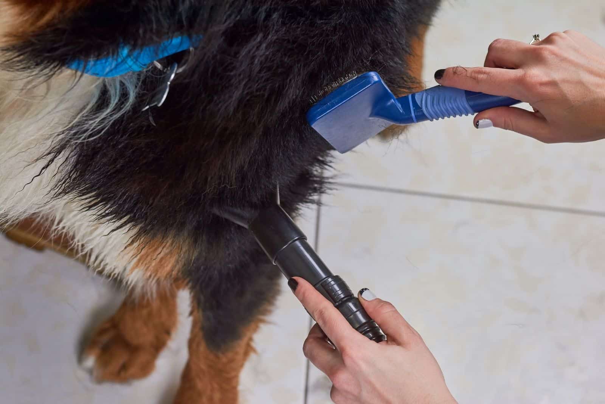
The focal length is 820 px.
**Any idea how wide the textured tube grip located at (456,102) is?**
That'd be about 0.8 in.

